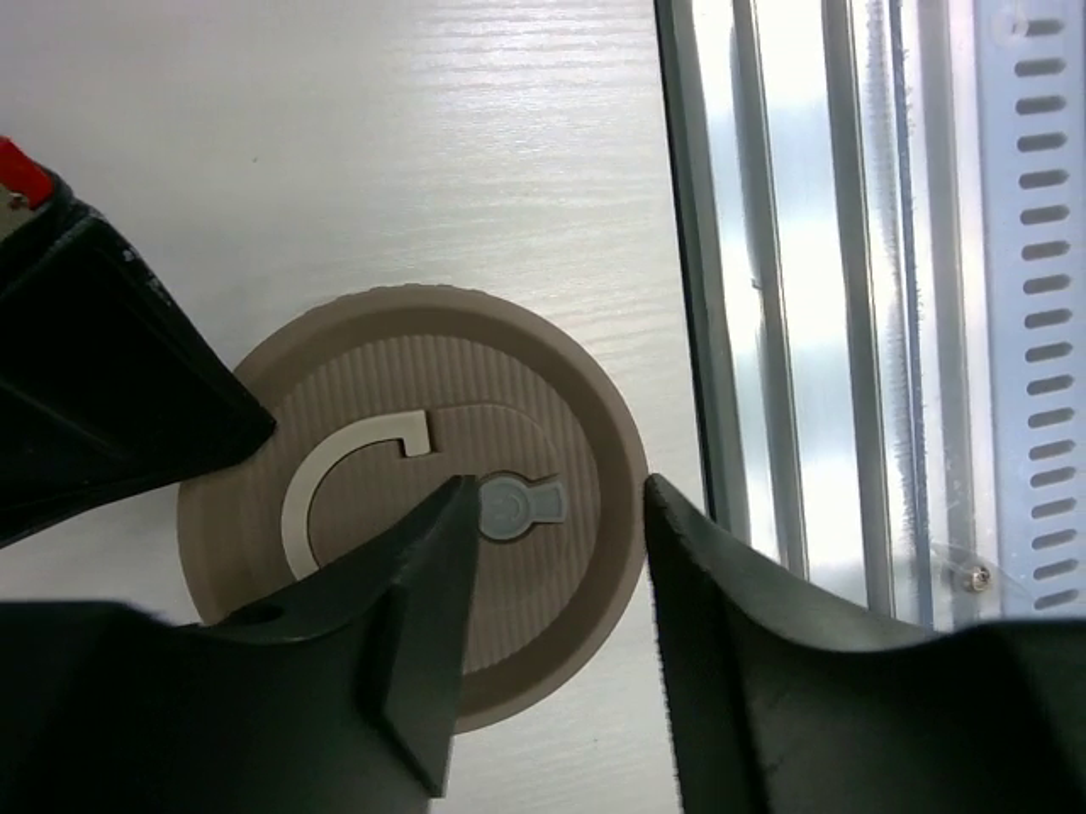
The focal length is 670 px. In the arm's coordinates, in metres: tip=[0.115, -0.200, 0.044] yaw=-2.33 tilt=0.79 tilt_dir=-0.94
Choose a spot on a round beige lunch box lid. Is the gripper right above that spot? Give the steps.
Round beige lunch box lid: pixel (511, 397)
Where the gripper would land: (543, 476)
Offset right in the image ≈ -0.008 m
Offset up in the image ≈ 0.020 m
Image right, in the arm's axes = (cos(yaw), sin(yaw)) = (cos(-2.33), sin(-2.33)) = (-0.688, -0.725)
Image up, in the arm's axes = (-sin(yaw), cos(yaw)) = (0.725, -0.688)
Move = offset right × image right + offset up × image up = -0.008 × (-0.688, -0.725) + 0.020 × (0.725, -0.688) = (0.020, -0.008) m
New position = tip + move = (0.115, -0.200) + (0.020, -0.008) = (0.135, -0.208) m
Length of the move = √(0.020² + (-0.008)²) = 0.022 m
Lined up (within 0.02 m)? 0.022 ≥ 0.02, so no
